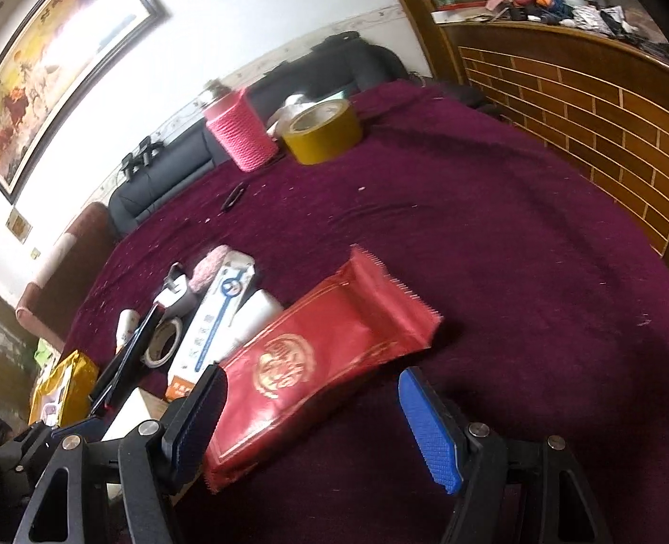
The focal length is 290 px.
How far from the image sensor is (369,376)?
0.487 feet

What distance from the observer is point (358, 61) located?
1146 millimetres

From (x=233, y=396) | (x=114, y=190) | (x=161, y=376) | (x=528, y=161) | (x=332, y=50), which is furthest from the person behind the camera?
(x=114, y=190)

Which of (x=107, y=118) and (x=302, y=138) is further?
(x=107, y=118)

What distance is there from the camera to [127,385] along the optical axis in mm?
235

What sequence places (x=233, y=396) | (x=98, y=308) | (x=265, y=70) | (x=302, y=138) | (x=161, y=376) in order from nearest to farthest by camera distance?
(x=233, y=396) → (x=161, y=376) → (x=302, y=138) → (x=98, y=308) → (x=265, y=70)

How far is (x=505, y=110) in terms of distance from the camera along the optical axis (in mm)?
802

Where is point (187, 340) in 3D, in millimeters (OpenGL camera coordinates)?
(-123, -57, -218)

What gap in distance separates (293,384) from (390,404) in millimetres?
53

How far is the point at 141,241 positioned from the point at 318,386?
625 millimetres

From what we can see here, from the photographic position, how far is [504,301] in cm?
15.1

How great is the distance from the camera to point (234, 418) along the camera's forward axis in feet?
0.478

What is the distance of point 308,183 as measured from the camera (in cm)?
35.0

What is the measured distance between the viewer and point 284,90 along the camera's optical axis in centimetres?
121.2

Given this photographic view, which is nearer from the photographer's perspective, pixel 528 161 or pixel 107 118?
pixel 528 161

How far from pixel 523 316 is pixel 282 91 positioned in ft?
4.751

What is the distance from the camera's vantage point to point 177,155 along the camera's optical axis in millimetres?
1276

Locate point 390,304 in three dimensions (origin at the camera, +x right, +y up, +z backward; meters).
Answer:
(0.032, -0.018, -0.161)

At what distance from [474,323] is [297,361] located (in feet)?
0.341

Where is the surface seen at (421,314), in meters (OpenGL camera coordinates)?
(0.046, -0.022, -0.146)

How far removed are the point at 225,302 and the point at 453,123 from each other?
0.322 meters

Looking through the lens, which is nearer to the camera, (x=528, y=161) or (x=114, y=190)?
(x=528, y=161)

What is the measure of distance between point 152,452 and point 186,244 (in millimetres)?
398
